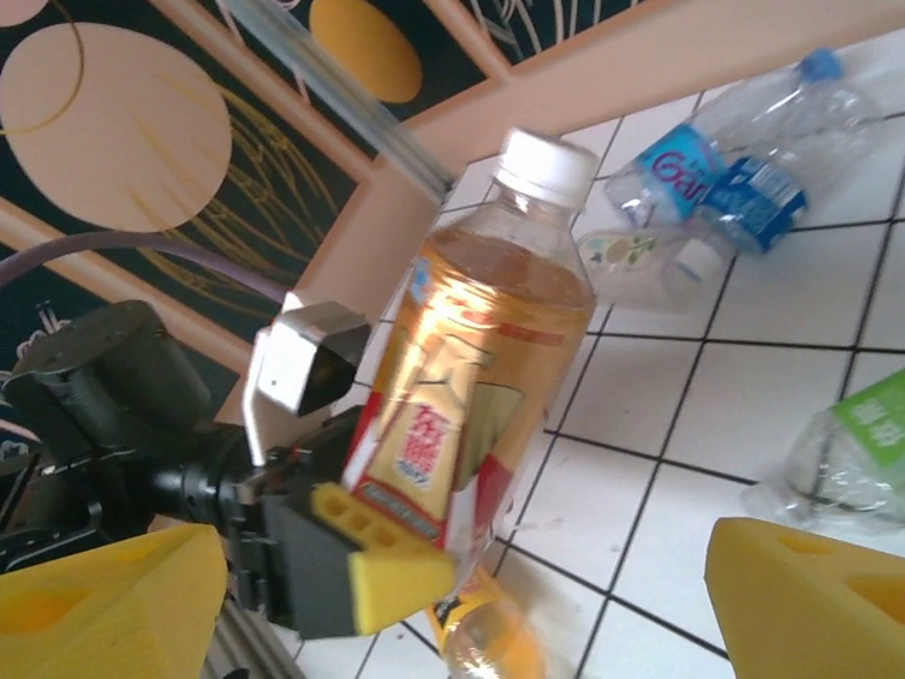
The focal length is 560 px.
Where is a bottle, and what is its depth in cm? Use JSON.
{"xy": [498, 304], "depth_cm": 17.3}
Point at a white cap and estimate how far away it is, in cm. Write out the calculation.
Position in the image: (545, 169)
Edge pixels: (502, 153), (589, 182)
Span in the image = sqrt((589 - 502)^2 + (182 - 153)^2) = 92 px
Real span: about 3.0 cm
Distance = focal length * real span / span in the image = 560 * 3.0 / 92 = 18.3 cm
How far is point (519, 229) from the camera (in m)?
0.186
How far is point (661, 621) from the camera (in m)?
0.343
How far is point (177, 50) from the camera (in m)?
0.724
